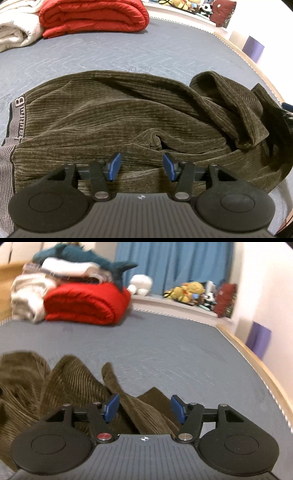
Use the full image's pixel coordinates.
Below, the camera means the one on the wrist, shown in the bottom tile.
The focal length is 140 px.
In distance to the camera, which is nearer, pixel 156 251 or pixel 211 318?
pixel 211 318

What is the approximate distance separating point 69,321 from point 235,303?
144.1 centimetres

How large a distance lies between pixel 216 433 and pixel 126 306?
1.065 meters

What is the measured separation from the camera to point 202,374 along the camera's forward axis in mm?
495

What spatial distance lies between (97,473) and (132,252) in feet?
7.032

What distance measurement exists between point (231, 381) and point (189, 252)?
1.813 m

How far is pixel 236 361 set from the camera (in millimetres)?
636

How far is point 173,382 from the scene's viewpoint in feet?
1.434

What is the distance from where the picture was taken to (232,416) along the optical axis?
3.01 inches

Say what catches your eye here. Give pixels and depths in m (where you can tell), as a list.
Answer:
- purple box (258, 339): 0.799 m
- blue curtain (174, 263): 1.449 m
- bunched leg fabric (73, 386)

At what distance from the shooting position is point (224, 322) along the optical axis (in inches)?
45.59

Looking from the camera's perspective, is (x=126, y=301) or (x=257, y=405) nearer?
(x=257, y=405)

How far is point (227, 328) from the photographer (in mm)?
1175

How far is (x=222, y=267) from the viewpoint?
1314 millimetres

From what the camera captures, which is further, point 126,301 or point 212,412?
point 126,301

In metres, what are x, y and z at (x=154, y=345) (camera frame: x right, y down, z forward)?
(0.034, -0.095, 0.649)

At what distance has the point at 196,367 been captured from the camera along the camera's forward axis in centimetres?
53.3

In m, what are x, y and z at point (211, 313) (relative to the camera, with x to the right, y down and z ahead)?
(0.621, -0.499, 1.138)
